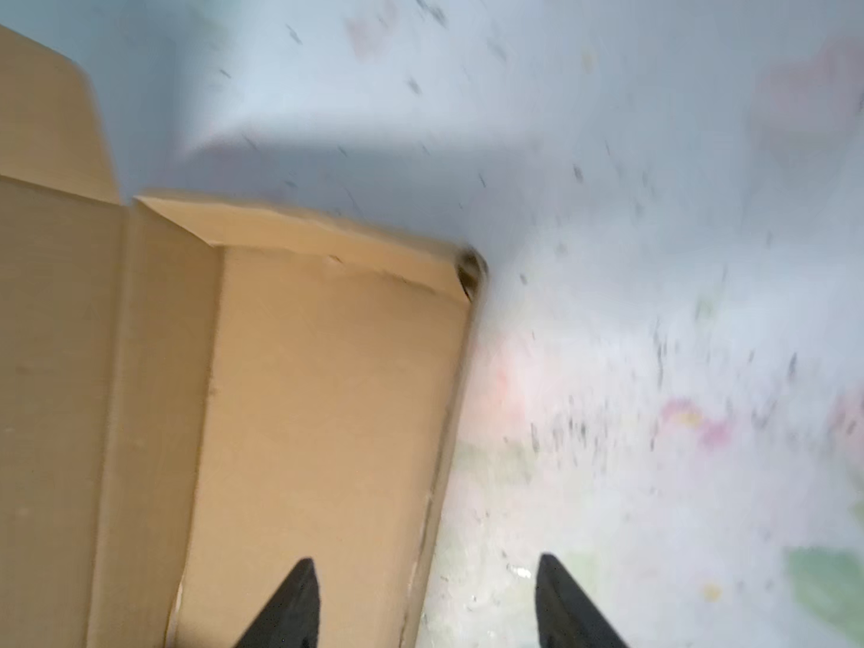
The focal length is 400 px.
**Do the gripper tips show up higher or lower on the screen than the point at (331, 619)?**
Higher.

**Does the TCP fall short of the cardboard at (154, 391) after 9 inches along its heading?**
No.

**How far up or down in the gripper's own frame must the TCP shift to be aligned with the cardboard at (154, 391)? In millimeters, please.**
Down by 27 millimeters.

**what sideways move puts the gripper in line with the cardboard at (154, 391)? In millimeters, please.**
Left by 140 millimeters.

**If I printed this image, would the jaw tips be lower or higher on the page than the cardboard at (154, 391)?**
Lower.

